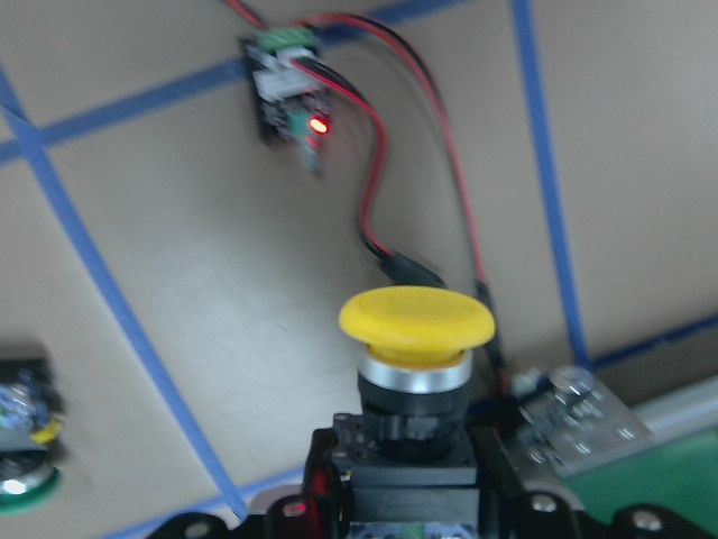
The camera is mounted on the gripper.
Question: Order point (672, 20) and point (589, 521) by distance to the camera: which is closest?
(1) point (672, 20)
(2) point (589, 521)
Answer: (2) point (589, 521)

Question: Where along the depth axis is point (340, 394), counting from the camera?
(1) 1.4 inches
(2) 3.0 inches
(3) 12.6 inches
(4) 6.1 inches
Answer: (3) 12.6 inches

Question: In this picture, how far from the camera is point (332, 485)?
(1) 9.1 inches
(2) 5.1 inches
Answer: (2) 5.1 inches

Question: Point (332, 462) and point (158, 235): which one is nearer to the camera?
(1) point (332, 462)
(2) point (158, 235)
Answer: (1) point (332, 462)

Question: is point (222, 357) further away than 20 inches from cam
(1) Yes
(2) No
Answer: (2) No

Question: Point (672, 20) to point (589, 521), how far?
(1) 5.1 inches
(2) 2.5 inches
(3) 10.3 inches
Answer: (3) 10.3 inches

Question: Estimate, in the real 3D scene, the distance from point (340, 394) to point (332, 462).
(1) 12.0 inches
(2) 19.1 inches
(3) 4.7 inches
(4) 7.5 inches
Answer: (4) 7.5 inches

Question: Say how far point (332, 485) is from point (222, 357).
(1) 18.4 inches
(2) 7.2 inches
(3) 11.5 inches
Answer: (2) 7.2 inches

